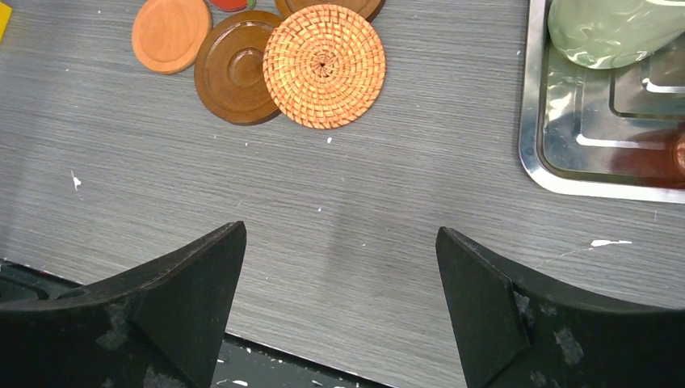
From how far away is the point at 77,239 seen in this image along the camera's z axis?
36.1 cm

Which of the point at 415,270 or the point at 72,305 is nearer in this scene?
the point at 72,305

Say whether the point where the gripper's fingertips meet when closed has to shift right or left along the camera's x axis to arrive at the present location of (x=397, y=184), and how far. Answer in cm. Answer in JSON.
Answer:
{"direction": "right", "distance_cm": 4.8}

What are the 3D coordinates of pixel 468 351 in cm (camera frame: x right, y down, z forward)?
(4.0, 5.1, 11.3)

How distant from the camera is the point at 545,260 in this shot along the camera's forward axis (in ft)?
0.88

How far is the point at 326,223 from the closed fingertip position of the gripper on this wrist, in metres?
0.16

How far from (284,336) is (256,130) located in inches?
7.46

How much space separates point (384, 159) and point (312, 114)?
7.5 centimetres

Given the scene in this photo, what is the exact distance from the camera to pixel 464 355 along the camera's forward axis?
118 millimetres

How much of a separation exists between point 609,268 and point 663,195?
0.211 ft

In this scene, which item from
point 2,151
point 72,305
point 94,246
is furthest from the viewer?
point 2,151

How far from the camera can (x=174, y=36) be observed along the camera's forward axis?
35.2 cm

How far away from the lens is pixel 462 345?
0.389 ft

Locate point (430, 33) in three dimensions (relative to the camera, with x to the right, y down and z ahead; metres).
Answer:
(0.075, -0.141, 0.304)

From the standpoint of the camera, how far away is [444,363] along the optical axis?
0.28 m

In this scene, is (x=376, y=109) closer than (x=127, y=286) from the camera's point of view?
No

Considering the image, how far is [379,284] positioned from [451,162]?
0.12 meters

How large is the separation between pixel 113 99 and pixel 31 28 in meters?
0.15

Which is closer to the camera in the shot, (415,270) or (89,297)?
(89,297)

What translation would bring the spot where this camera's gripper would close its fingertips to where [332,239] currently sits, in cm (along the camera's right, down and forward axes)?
(-0.8, 2.2, 15.6)

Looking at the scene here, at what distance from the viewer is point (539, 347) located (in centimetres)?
7.2

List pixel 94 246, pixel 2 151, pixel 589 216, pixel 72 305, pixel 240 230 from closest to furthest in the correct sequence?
pixel 72 305 → pixel 240 230 → pixel 589 216 → pixel 94 246 → pixel 2 151

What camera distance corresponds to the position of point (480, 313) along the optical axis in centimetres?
10.3

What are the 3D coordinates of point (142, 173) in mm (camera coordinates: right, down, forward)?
(-205, -22, 352)

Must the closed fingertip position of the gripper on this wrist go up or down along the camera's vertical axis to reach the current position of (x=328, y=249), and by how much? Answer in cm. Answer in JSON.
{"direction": "down", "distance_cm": 3.0}

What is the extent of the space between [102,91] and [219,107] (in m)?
0.15

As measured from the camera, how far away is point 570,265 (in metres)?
0.27
